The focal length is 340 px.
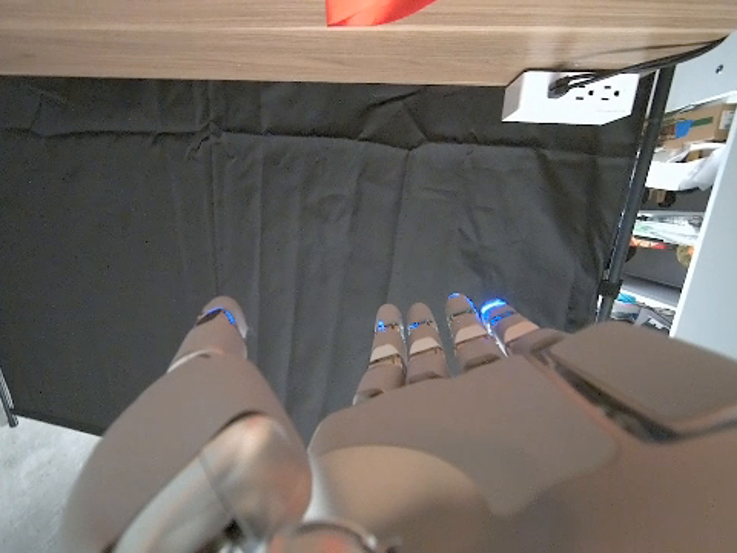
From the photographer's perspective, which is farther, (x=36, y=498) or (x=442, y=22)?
(x=36, y=498)

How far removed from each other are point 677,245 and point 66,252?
1.962 metres

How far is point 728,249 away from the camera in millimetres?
1261

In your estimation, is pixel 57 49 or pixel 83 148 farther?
pixel 83 148

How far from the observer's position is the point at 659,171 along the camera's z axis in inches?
55.94

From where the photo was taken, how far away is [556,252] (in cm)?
68.1

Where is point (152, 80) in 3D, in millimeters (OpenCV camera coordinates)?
(-425, -353, 640)

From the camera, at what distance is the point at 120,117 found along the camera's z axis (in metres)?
0.663

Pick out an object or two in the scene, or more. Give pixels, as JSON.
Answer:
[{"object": "ribbon", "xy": [378, 11]}]

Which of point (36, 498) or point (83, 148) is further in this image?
point (36, 498)

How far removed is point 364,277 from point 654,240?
4.454ft

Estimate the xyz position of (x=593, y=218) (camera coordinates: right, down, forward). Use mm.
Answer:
(395, -92, 663)

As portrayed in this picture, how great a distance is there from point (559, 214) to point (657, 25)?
0.323 m

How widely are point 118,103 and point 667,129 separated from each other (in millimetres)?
1739

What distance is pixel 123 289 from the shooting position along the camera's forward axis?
0.774 meters

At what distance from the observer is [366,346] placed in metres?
0.758

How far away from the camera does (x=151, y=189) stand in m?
0.703

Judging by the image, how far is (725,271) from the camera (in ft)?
4.194
